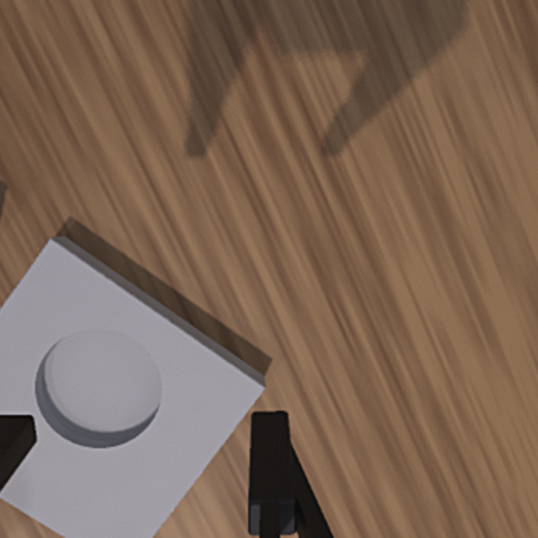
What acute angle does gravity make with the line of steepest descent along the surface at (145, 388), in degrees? About 90°
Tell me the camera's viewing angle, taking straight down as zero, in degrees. About 7°
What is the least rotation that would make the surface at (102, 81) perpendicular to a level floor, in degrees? About 90°
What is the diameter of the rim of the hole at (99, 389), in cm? About 5.2 cm
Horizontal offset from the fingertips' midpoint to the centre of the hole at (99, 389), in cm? About 4.9 cm
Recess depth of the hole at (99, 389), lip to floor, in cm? About 0.7 cm
